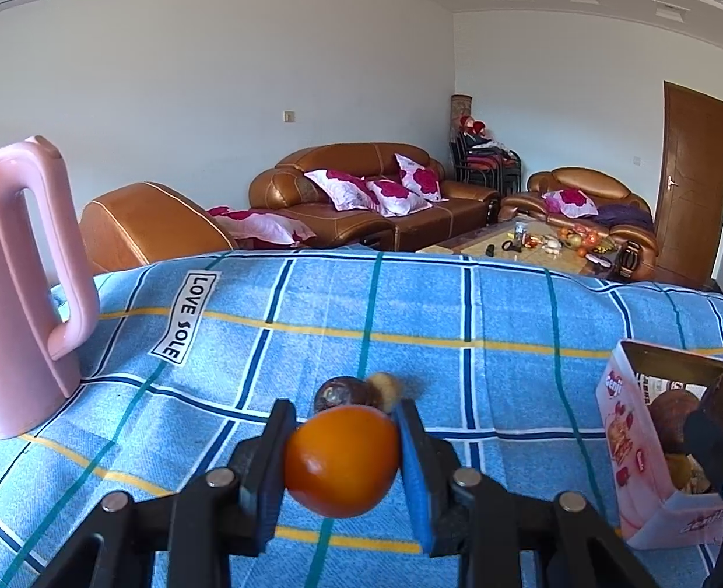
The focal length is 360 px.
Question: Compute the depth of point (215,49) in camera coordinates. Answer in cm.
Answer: 181.8cm.

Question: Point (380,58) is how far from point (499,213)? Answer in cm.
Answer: 187.7cm.

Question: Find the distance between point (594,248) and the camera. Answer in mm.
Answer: 1643mm.

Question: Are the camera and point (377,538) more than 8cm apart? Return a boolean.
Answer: True

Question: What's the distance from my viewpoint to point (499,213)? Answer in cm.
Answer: 314.8cm.

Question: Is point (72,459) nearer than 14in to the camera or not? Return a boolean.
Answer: True

